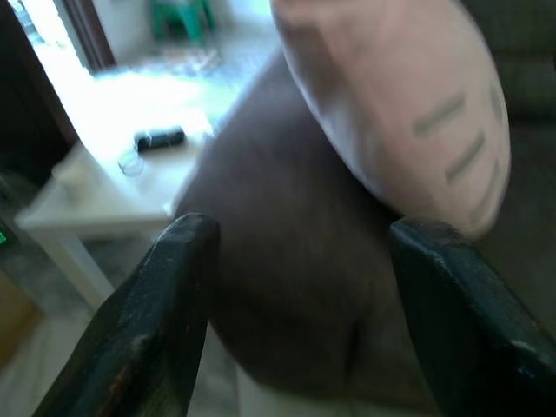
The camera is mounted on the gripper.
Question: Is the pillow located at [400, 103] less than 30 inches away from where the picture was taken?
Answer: yes

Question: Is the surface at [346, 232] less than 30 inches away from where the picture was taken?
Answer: yes

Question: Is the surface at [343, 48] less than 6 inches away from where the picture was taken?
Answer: no

